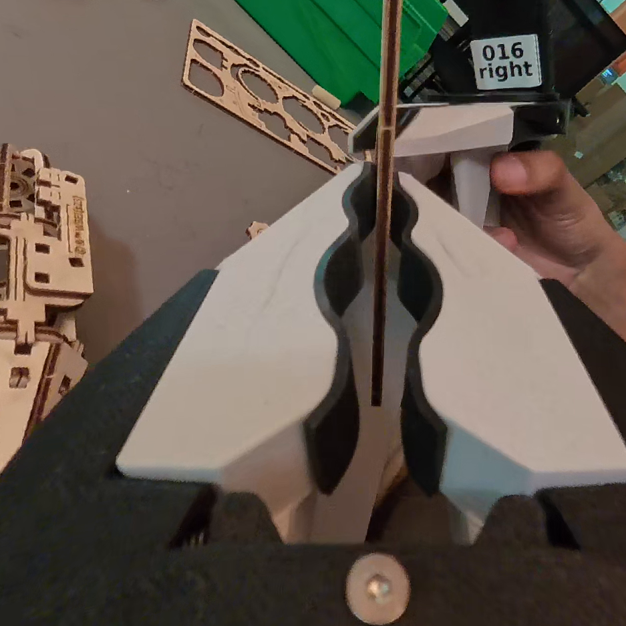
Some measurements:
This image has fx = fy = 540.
**Question:** Given 46 centimetres, is the point at (384, 439) nearer the camera than that?
**Answer:** Yes

**Question:** Who is nearer to the camera, the point at (112, 316) or the point at (272, 149)?
**Answer:** The point at (112, 316)

**Question:** Which of the point at (95, 270) or the point at (527, 224) is the shorter distance from the camera?
**Answer:** The point at (95, 270)

**Question:** I want to know how far the point at (163, 5) is from the camera.
**Answer:** Roughly 35.3 centimetres

**Question:** What's the distance to the point at (214, 141) from the camera position?
**Answer:** Roughly 30.8 centimetres

**Question:** How much is the distance from the point at (95, 270) to the point at (527, 224)?
**Answer:** Roughly 20.4 centimetres

**Question:** Tell me how far it is between the point at (272, 149) and the point at (163, 5).
**Answer:** Roughly 12.8 centimetres

